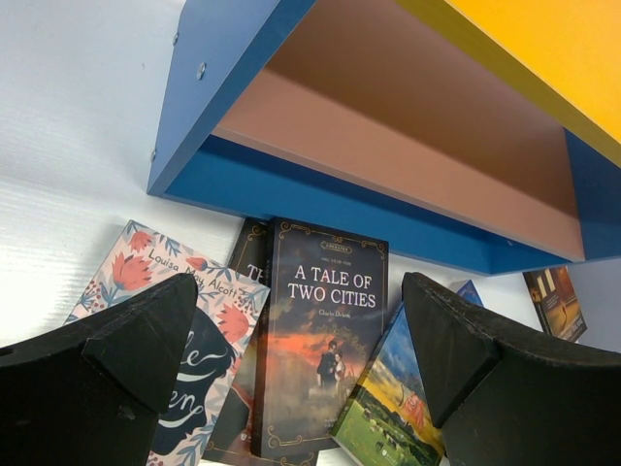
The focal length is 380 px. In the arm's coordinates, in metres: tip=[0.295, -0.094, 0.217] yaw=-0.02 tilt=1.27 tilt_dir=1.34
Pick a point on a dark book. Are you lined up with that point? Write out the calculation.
Dark book: pixel (229, 441)
Spot straight below the gripper: (167, 323)
Offset right in the picture ≈ 0.058 m
Offset up in the picture ≈ -0.093 m
Picture right, in the arm's axes = (cos(yaw), sin(yaw)) = (cos(-0.02), sin(-0.02)) = (1.000, -0.020)
Picture up, in the arm's axes = (-sin(yaw), cos(yaw)) = (0.020, 1.000)
Move = offset right × picture right + offset up × picture up = 0.058 × (1.000, -0.020) + (-0.093) × (0.020, 1.000) = (0.056, -0.094) m
Target = tip + move = (0.295, -0.094) + (0.056, -0.094) = (0.351, -0.188) m
Distance to move = √(0.056² + (-0.094)²) = 0.109 m
Lined up (within 0.02 m)? 0.109 ≥ 0.02, so no
